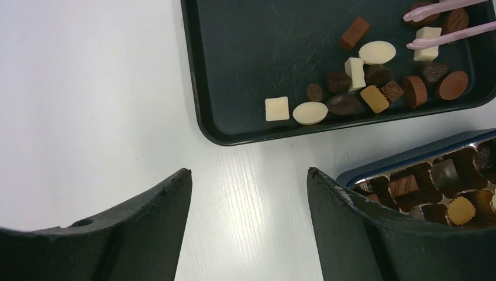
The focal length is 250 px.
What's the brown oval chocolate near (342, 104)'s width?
0.024 m.
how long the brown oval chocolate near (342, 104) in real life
0.037 m.
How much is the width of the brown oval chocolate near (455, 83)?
0.024 m.
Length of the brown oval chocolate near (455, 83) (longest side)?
0.039 m.
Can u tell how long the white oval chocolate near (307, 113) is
0.038 m.
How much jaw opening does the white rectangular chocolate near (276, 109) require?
0.027 m.
